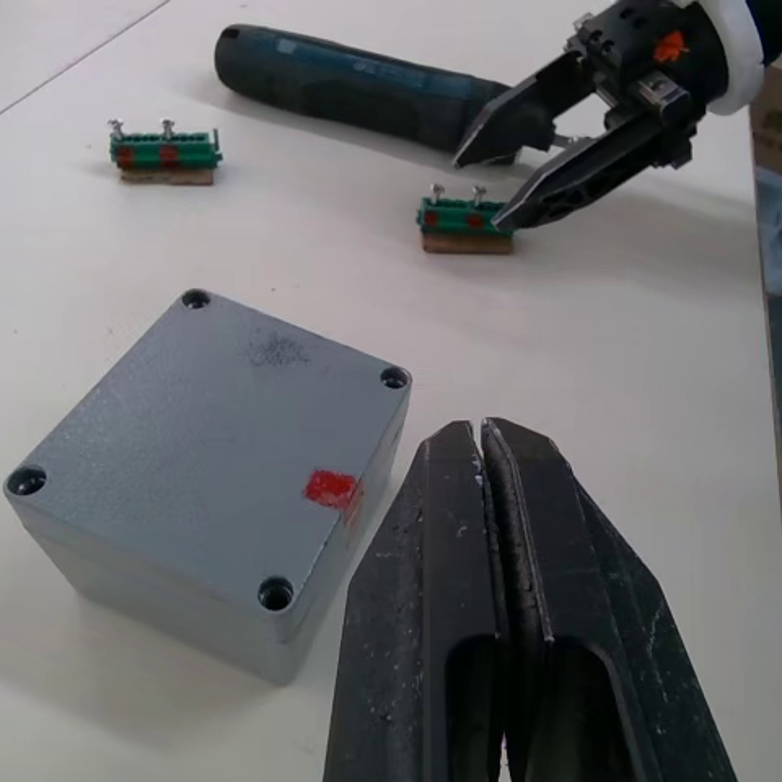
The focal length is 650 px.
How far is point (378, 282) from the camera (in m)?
0.282
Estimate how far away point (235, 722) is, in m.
0.169
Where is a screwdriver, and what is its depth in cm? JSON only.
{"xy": [292, 72], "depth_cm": 32.8}
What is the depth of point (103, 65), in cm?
35.4
